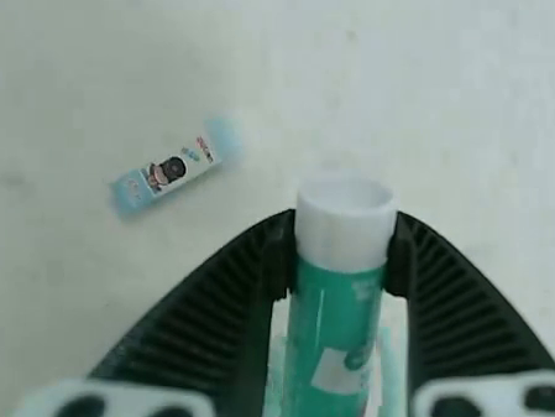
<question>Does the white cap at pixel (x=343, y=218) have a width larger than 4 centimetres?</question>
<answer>No</answer>
